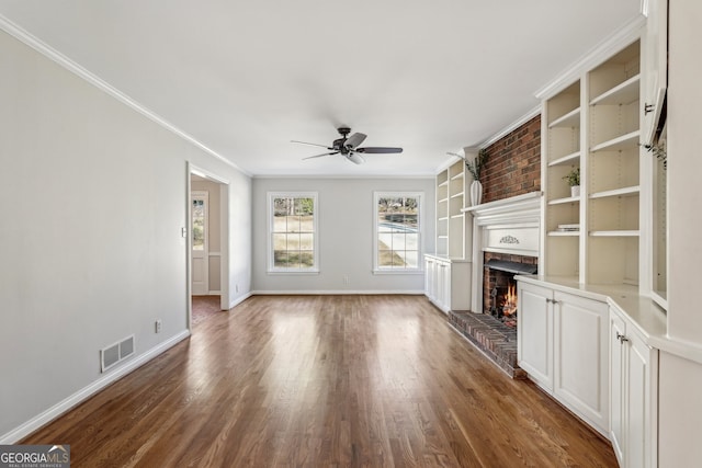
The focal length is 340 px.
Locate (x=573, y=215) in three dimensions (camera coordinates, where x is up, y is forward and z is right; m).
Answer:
(0.17, 3.12, 2.02)

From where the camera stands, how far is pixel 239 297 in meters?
6.63

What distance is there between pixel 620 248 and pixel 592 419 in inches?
49.9

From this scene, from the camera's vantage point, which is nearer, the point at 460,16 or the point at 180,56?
the point at 460,16

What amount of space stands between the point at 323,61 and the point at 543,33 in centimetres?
149

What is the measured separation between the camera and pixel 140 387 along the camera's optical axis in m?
2.94

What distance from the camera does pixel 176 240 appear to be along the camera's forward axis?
415 centimetres

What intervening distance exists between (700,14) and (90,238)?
12.3 feet

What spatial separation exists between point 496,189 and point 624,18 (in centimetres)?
268

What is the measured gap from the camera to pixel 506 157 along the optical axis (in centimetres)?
433

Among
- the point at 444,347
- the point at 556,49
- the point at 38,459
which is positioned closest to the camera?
the point at 38,459

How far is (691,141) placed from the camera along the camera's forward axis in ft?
3.98

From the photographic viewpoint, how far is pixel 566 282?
2680mm

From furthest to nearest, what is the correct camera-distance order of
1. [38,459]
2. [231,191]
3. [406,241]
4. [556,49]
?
1. [406,241]
2. [231,191]
3. [556,49]
4. [38,459]

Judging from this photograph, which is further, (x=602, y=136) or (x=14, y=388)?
(x=602, y=136)

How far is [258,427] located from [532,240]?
10.5 feet

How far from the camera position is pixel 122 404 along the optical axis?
2.62 metres

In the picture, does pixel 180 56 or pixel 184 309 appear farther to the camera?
pixel 184 309

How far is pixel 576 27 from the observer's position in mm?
2160

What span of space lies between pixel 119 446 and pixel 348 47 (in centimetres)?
294

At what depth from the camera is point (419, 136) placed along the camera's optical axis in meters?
4.52

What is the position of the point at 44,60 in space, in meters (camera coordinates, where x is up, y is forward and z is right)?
(1.19, 2.35, -2.10)

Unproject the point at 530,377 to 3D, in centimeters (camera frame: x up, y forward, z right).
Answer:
(-128, 306, 160)
